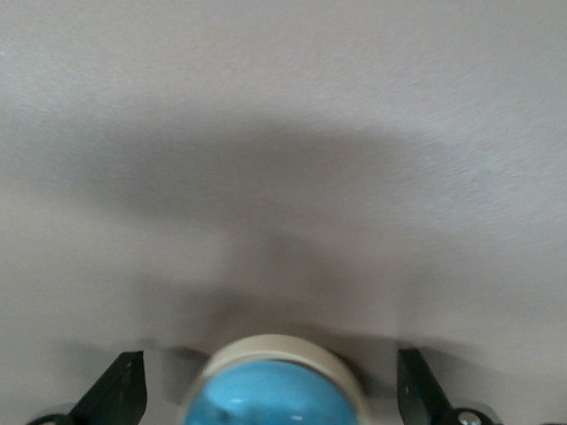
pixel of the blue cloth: not in this picture
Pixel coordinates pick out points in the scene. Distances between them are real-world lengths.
point-to-point distance the point at <219, 157>–the point at <128, 189>: 3.4 centimeters
depth order the point at <103, 402> vs the point at <275, 347> - farther: the point at <275, 347>
